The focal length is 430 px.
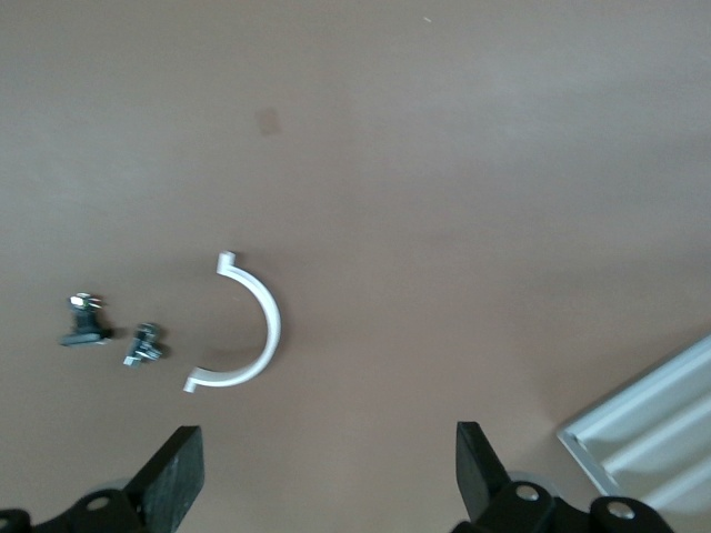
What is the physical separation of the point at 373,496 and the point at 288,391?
0.674 ft

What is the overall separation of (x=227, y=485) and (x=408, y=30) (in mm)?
649

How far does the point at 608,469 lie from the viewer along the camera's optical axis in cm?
51.1

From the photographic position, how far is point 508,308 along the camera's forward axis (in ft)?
1.839

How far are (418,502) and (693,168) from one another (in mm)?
575

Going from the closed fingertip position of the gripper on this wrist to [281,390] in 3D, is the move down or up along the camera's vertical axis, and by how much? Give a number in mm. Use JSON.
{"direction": "down", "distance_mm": 100}

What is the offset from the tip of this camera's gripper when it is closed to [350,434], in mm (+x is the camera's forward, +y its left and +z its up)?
(437, 1, -166)

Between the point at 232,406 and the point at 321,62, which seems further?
the point at 232,406

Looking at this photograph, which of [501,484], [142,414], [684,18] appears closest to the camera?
[501,484]

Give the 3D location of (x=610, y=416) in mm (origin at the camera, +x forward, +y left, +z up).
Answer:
(567, -334, -194)

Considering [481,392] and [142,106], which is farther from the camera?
[481,392]

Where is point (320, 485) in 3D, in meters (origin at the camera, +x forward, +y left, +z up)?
(0.619, 0.056, -0.310)

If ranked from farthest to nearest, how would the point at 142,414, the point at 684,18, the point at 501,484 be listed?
1. the point at 142,414
2. the point at 684,18
3. the point at 501,484

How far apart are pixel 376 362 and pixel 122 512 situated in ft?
1.603

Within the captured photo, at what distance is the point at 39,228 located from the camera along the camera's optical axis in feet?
1.765

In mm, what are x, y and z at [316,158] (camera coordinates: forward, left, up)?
(521, 52, 137)

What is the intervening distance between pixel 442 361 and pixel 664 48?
17.98 inches

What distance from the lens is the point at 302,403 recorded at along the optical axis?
59.1 centimetres

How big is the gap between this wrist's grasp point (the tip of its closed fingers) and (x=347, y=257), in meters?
0.391

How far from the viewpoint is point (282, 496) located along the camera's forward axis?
622mm

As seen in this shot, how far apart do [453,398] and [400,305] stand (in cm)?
15.2

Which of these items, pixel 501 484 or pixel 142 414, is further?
pixel 142 414

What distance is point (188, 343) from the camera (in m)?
0.571

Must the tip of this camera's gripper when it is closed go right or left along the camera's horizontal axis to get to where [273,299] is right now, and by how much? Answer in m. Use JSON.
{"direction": "left", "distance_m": 0.100}

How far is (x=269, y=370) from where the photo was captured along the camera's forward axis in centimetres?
58.0

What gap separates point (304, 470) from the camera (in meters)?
0.613

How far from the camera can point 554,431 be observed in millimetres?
599
